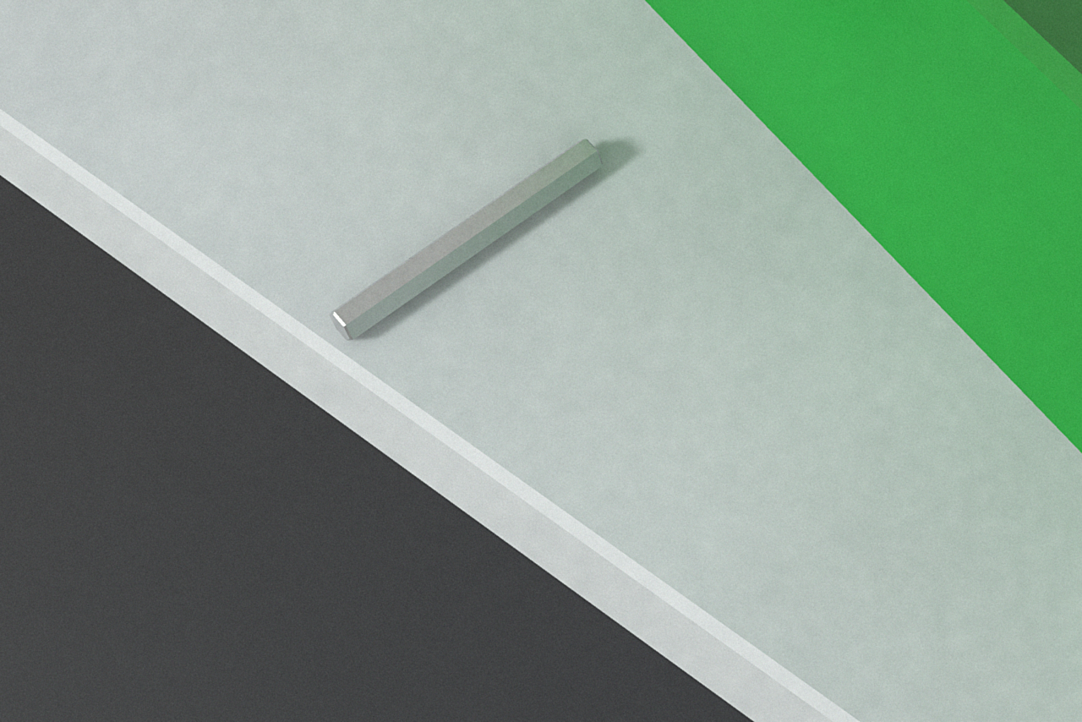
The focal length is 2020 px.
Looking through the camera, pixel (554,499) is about 34.4 cm away.
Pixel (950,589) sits 33.7 cm from the camera.
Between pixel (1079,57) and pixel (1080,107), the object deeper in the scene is pixel (1079,57).
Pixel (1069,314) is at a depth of 32.6 cm.
